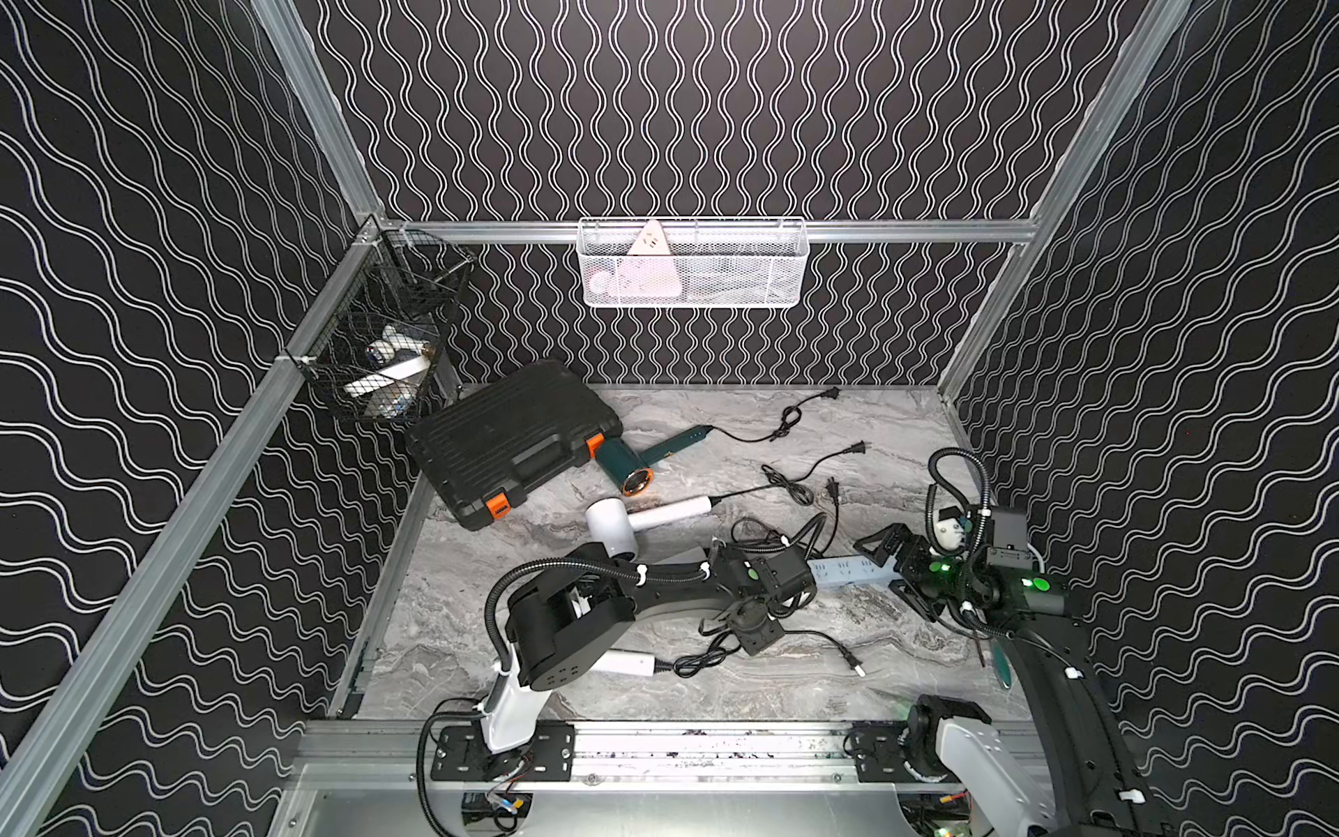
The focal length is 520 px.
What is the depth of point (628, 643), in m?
0.862
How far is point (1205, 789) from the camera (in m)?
0.641
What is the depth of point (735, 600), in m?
0.605
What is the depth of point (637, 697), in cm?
81.3
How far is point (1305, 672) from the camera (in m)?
0.533
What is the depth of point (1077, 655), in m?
0.487
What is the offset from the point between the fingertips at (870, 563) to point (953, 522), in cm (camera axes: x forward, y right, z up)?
-6.5, 9.2, 7.2
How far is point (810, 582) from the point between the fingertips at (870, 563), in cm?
14.2
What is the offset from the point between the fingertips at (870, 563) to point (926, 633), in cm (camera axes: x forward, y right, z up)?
7.6, 12.2, -13.5
